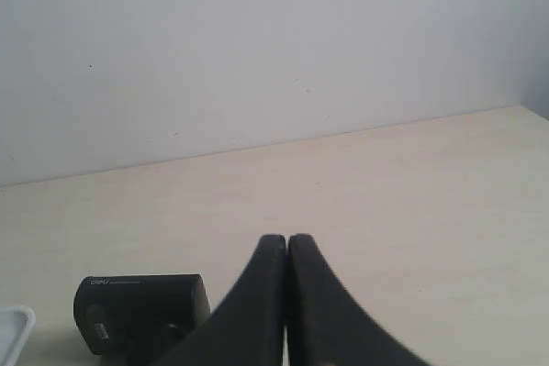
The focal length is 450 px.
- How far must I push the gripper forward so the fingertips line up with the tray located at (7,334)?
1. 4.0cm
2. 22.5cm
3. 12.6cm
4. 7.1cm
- 2.
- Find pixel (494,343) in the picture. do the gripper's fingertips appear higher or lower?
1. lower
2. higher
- 2.
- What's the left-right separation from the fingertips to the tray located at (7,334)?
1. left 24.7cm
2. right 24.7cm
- 1.
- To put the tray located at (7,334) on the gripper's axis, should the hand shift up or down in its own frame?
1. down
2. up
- 1.
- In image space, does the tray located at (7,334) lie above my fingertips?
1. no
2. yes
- 1.
